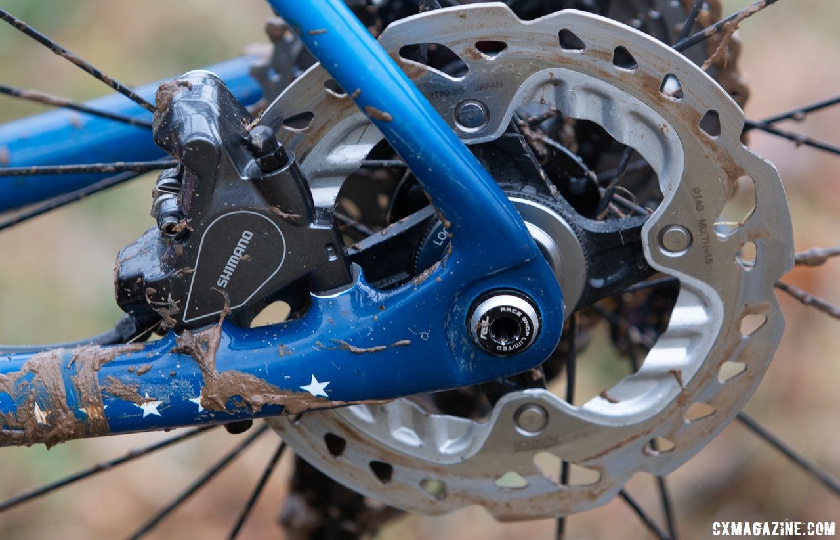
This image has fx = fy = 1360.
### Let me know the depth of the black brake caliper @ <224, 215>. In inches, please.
Approximately 13 in.

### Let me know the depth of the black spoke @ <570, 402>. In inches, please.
Approximately 17 in.

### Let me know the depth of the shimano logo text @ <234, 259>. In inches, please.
Approximately 13 in.

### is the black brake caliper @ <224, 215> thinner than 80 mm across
Yes.

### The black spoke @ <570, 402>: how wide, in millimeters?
Maybe 2 mm.

